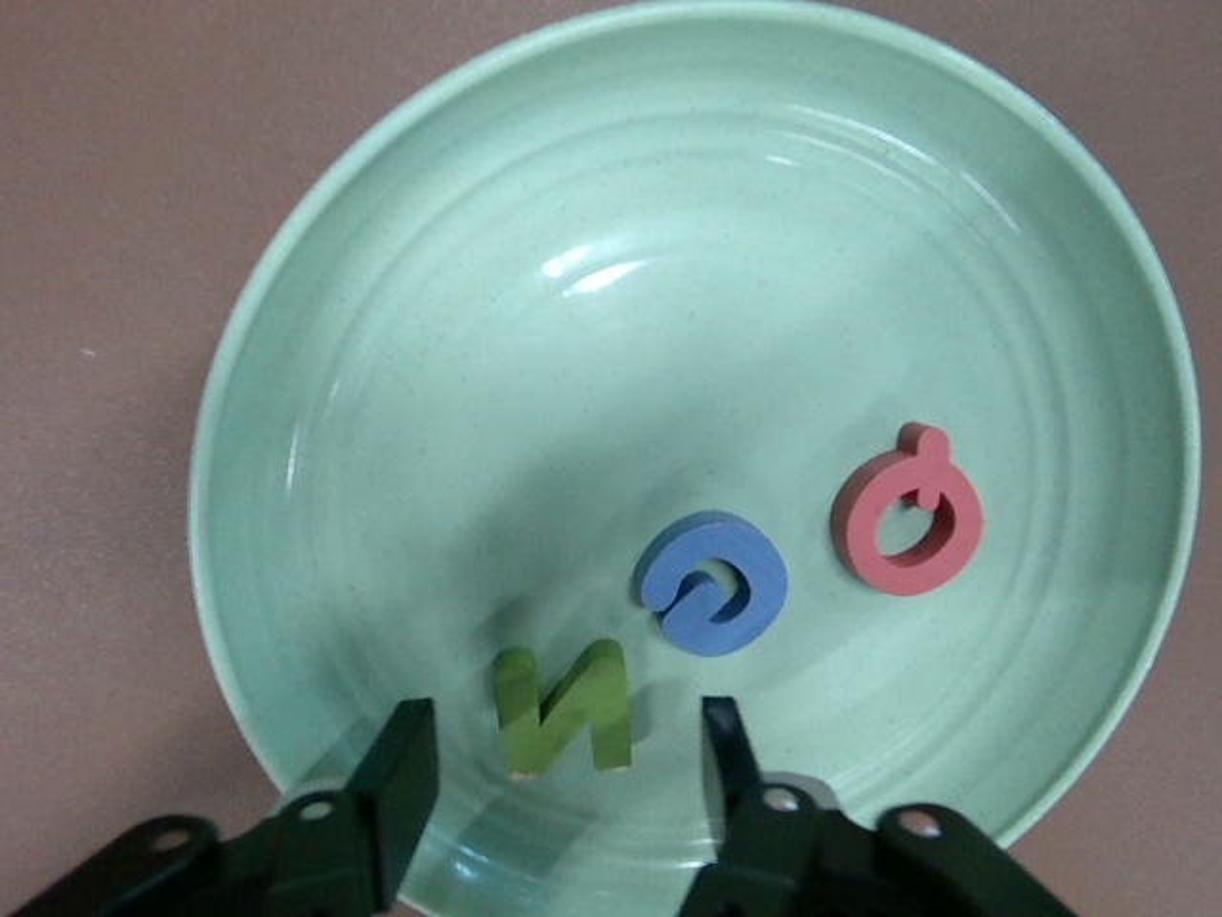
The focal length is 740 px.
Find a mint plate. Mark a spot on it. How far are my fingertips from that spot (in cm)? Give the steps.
Where the fingertips would meet: at (566, 730), depth ≈ 16.4 cm
Mint plate: at (380, 381), depth ≈ 14.9 cm
Forward = object depth − fingertip depth = 14.9 − 16.4 = -1.5 cm
Right of the fingertips ≈ -3.6 cm
Down from the fingertips ≈ -7.6 cm
Distance = √(forward² + right² + down²) = √((-1.5)² + (-3.6)² + (-7.6)²) = 8.5 cm
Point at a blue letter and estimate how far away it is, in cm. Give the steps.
Pixel: (709, 581)
Edge pixels: (668, 525), (755, 637)
Size in the image = √((755 − 668)² + (637 − 525)²) = 142 px
Actual size ≈ 3.2 cm
Distance from the camera = focal length × actual size / size in the image = 740 × 3.2 / 142 = 16.7 cm
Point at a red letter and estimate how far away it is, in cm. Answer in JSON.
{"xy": [909, 520], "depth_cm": 16.8}
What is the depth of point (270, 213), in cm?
14.4
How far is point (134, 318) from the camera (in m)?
0.146
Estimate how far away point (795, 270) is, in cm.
15.2
